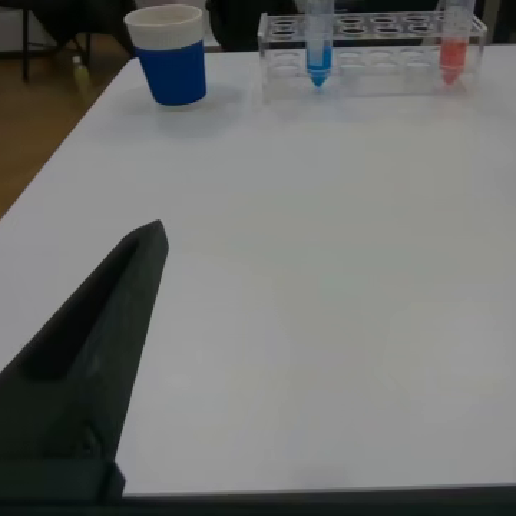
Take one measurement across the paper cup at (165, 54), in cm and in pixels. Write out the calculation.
True size: about 6.4 cm
Endpoints: (138, 56), (202, 53)
Size in the image = sqrt((202 - 138)^2 + (56 - 53)^2) = 64 px
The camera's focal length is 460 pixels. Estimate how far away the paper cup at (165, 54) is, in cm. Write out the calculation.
Depth = focal length * true size / size in the image = 460 * 6.4 / 64 = 46.0 cm
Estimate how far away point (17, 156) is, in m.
1.882
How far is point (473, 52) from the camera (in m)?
0.538
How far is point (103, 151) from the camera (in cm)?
44.5
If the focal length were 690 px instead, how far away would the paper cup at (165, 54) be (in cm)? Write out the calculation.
Depth = focal length * true size / size in the image = 690 * 6.4 / 64 = 69.0 cm
